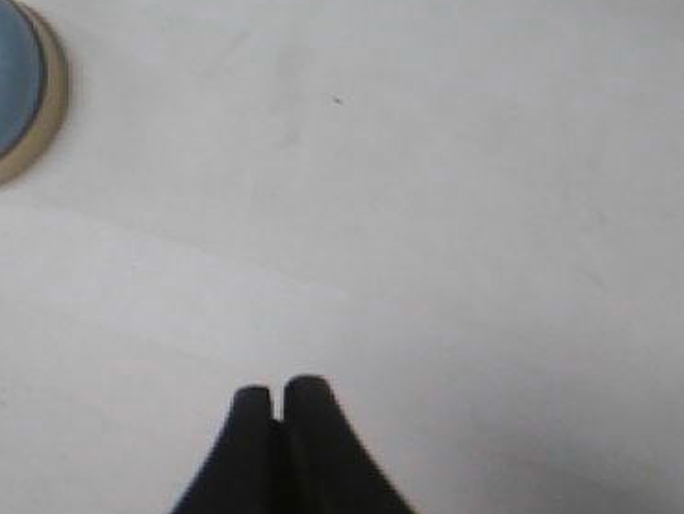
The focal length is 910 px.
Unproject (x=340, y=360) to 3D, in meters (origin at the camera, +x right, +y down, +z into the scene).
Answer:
(-0.001, 0.030, 0.267)

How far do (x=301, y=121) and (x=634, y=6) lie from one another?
0.105m

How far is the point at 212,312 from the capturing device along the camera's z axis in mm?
268

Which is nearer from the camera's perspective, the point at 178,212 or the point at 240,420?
the point at 240,420

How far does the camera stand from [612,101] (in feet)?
0.900

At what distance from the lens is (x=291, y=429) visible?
0.331ft

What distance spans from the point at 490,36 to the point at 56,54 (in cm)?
13.2

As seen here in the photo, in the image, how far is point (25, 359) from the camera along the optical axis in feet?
0.876

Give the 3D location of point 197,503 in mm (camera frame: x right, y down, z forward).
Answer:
(-13, 23, 85)

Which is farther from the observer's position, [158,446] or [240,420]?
[158,446]

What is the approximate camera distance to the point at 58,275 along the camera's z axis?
270 mm

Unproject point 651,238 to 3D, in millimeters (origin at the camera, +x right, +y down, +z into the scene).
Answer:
(88, -6, 270)

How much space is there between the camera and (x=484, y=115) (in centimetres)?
27.4

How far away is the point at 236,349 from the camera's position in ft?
0.876

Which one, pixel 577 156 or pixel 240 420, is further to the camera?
pixel 577 156

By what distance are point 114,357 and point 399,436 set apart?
86 millimetres

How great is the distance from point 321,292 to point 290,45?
3.00 inches

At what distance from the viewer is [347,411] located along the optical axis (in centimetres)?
26.5

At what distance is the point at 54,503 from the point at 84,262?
0.228ft

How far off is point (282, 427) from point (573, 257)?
0.600 ft

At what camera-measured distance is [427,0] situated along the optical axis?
0.278 metres
